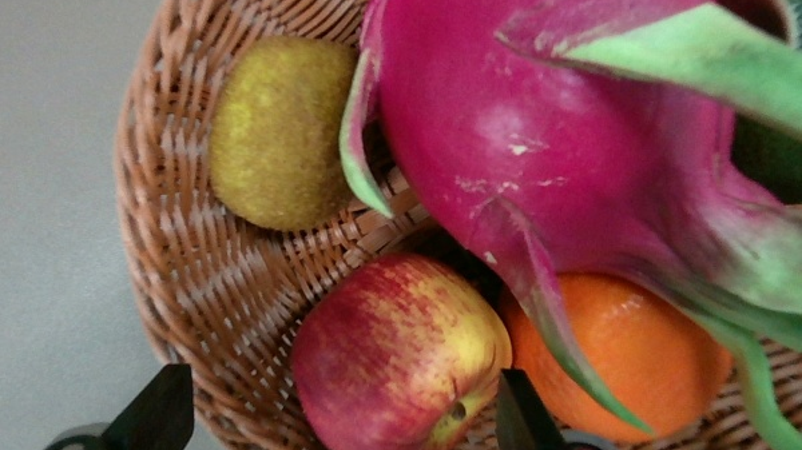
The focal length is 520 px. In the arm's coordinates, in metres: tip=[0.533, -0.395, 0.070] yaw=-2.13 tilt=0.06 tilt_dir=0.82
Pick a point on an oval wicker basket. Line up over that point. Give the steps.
Oval wicker basket: pixel (227, 287)
Going straight down, the gripper lands at: (345, 398)
Gap right in the image ≈ -0.047 m
Gap up in the image ≈ 0.030 m
Image right, in the arm's axes = (cos(yaw), sin(yaw)) = (cos(-2.13), sin(-2.13)) = (-0.531, -0.848)
Image up, in the arm's axes = (-sin(yaw), cos(yaw)) = (0.848, -0.531)
Move = gap right × image right + gap up × image up = -0.047 × (-0.531, -0.848) + 0.030 × (0.848, -0.531) = (0.050, 0.024) m
Target = tip + move = (0.533, -0.395) + (0.050, 0.024) = (0.583, -0.371) m
Length of the move = √(0.050² + 0.024²) = 0.055 m
Already lined up (within 0.02 m)? 0.055 ≥ 0.02, so no
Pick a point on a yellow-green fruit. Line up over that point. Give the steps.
Yellow-green fruit: pixel (277, 176)
Going straight down, the gripper lands at: (345, 398)
Gap right in the image ≈ -0.021 m
Gap up in the image ≈ 0.071 m
Image right, in the arm's axes = (cos(yaw), sin(yaw)) = (cos(-2.13), sin(-2.13)) = (-0.531, -0.848)
Image up, in the arm's axes = (-sin(yaw), cos(yaw)) = (0.848, -0.531)
Move = gap right × image right + gap up × image up = -0.021 × (-0.531, -0.848) + 0.071 × (0.848, -0.531) = (0.071, -0.020) m
Target = tip + move = (0.533, -0.395) + (0.071, -0.020) = (0.604, -0.415) m
Length of the move = √(0.071² + (-0.020)²) = 0.074 m
Already lined up (within 0.02 m)? 0.074 ≥ 0.02, so no
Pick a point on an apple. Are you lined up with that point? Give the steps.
Apple: pixel (398, 357)
Going straight down, the gripper lands at: (345, 398)
Gap right in the image ≈ 0.017 m
Gap up in the image ≈ 0.018 m
Image right, in the arm's axes = (cos(yaw), sin(yaw)) = (cos(-2.13), sin(-2.13)) = (-0.531, -0.848)
Image up, in the arm's axes = (-sin(yaw), cos(yaw)) = (0.848, -0.531)
Move = gap right × image right + gap up × image up = 0.017 × (-0.531, -0.848) + 0.018 × (0.848, -0.531) = (0.006, -0.024) m
Target = tip + move = (0.533, -0.395) + (0.006, -0.024) = (0.539, -0.419) m
Length of the move = √(0.006² + (-0.024)²) = 0.025 m
Lined up (within 0.02 m)? 0.025 ≥ 0.02, so no
